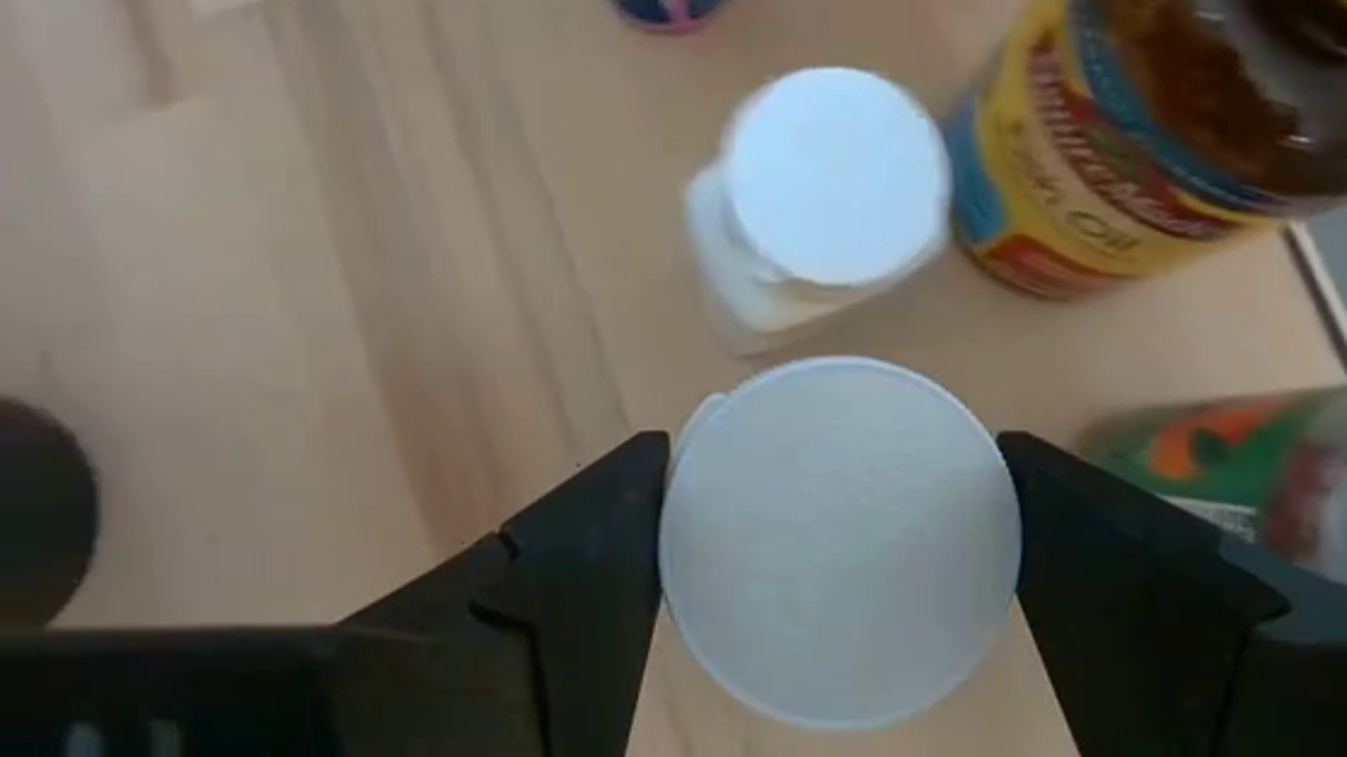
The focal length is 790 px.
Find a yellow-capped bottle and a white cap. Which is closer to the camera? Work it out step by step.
Yellow-capped bottle: pixel (1275, 39), depth ~ 11.5 cm
White cap: pixel (835, 165), depth ~ 13.6 cm
Depths: 11.5 < 13.6
Answer: yellow-capped bottle
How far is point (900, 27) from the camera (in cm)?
23.2
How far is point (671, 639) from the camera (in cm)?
24.6
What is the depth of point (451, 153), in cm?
26.2
